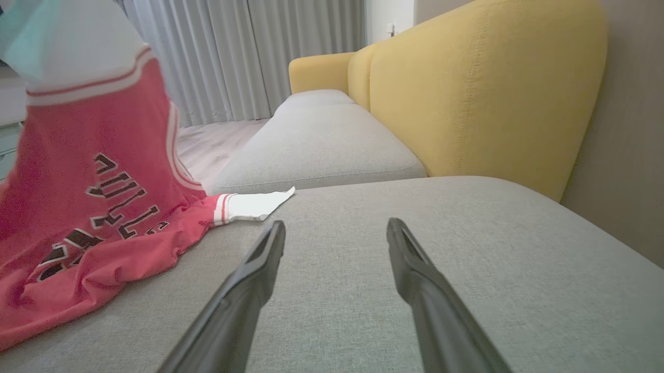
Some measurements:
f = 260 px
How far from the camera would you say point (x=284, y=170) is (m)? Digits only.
0.642
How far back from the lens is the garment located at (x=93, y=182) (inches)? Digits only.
10.0
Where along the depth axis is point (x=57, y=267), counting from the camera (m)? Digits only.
0.242
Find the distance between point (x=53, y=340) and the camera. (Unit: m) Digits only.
0.210
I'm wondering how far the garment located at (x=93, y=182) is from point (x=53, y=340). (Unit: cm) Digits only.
15.0
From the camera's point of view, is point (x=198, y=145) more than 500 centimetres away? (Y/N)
N
